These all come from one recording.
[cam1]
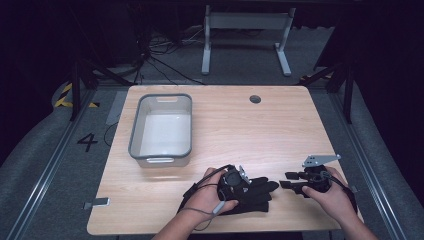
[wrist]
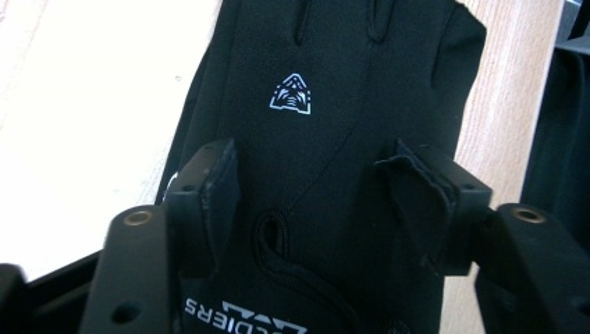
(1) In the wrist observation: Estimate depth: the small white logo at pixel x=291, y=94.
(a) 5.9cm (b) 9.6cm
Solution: (b)
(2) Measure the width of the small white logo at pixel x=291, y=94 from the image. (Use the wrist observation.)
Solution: 1.1cm
